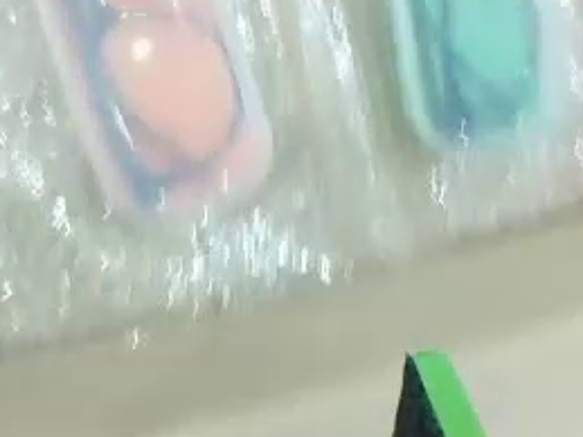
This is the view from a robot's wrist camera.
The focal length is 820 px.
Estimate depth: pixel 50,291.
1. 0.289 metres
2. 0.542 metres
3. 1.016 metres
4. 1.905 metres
1.
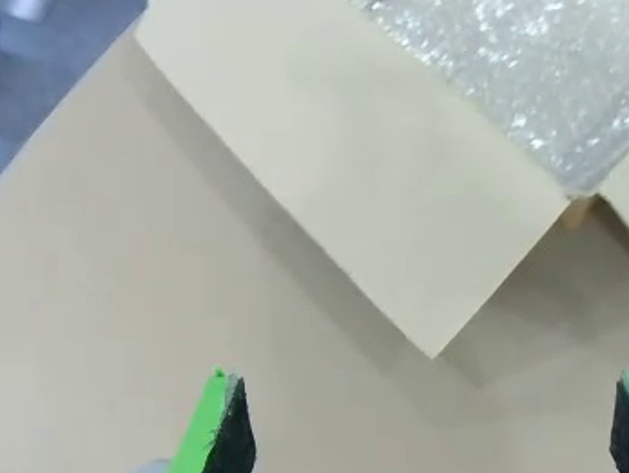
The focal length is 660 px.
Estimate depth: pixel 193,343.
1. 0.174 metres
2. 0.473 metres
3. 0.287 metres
2.
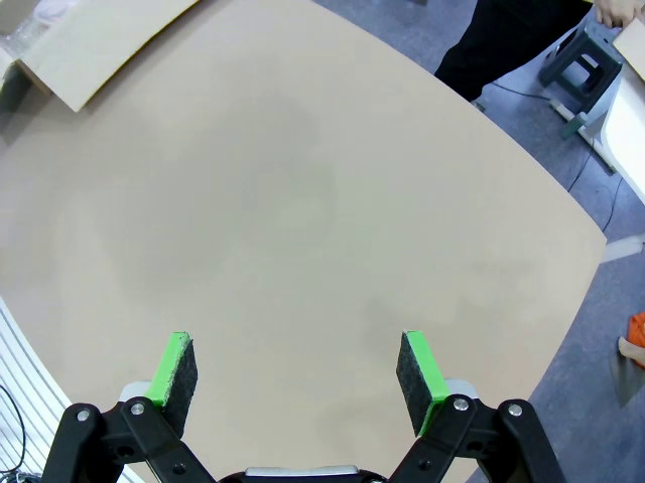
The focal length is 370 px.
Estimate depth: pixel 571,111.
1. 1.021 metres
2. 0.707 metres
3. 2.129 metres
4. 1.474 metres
4.
